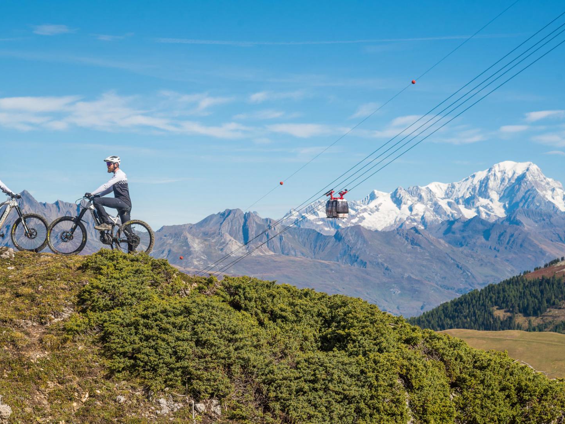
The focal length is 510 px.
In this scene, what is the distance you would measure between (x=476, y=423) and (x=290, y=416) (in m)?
9.17

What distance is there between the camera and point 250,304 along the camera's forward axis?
27.6 metres

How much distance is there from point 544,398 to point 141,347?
730 inches

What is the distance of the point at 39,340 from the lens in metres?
20.8

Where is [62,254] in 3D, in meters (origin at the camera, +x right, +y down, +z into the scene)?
(-12.42, 2.38, 28.46)

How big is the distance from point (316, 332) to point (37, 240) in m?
16.2

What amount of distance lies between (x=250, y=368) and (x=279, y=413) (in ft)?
6.99

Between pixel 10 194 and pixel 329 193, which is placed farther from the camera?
pixel 329 193

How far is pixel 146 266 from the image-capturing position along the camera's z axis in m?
26.8

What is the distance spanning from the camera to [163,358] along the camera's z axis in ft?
66.5

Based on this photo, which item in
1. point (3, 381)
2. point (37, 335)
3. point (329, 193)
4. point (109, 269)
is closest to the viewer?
point (3, 381)

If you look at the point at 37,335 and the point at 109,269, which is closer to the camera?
the point at 37,335

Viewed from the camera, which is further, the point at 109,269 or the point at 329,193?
the point at 329,193

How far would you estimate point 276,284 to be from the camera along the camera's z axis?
33007 mm

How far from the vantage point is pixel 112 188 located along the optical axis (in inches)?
1037

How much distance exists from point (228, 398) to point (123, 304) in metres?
7.18

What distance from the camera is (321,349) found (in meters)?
26.6

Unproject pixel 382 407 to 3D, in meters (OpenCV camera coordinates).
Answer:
(4.08, 7.97, 21.13)

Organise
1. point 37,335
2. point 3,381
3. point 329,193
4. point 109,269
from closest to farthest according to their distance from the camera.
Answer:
point 3,381
point 37,335
point 109,269
point 329,193

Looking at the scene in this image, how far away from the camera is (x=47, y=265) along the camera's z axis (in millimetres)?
26664

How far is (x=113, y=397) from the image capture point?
1894cm

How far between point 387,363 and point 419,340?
486 centimetres

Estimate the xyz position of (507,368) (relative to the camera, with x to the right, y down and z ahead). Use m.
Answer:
(11.27, 7.83, 26.20)
